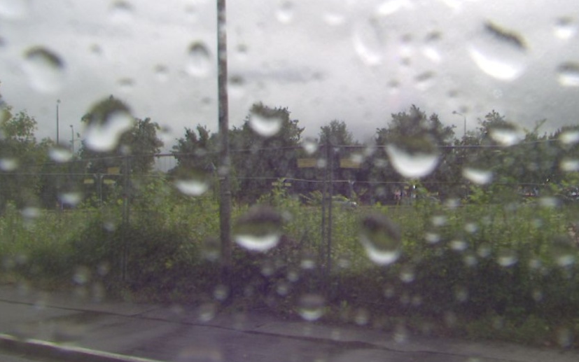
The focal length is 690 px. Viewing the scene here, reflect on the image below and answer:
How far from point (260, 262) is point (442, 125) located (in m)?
62.0

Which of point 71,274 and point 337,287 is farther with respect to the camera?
point 71,274

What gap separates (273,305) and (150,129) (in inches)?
2217

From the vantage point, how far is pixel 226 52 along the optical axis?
876cm

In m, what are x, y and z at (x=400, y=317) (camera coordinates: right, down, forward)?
(1.24, 1.46, 7.58)

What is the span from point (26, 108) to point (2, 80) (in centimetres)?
176

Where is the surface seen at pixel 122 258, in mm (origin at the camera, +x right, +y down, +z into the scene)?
(-2567, 1151, 10632)

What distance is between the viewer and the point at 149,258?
10.1 m

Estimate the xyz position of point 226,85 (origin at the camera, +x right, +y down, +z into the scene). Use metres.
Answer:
(-0.80, -1.16, 8.78)

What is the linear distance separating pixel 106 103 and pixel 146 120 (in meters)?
4.07

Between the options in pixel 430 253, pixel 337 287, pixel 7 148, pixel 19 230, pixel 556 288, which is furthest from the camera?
pixel 7 148

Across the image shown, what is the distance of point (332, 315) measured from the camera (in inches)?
311

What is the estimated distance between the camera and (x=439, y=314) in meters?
7.42

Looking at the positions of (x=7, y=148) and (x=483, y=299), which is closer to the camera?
(x=483, y=299)

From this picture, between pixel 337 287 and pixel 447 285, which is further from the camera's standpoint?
pixel 337 287

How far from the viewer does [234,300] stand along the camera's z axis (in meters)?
8.79

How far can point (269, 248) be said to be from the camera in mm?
9277

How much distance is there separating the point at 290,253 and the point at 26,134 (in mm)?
18137

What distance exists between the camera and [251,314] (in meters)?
8.46

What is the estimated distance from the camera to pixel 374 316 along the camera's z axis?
7.90 meters

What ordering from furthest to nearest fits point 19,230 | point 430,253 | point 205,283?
1. point 19,230
2. point 205,283
3. point 430,253

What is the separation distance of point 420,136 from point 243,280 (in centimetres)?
6012

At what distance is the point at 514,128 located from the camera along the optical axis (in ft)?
241
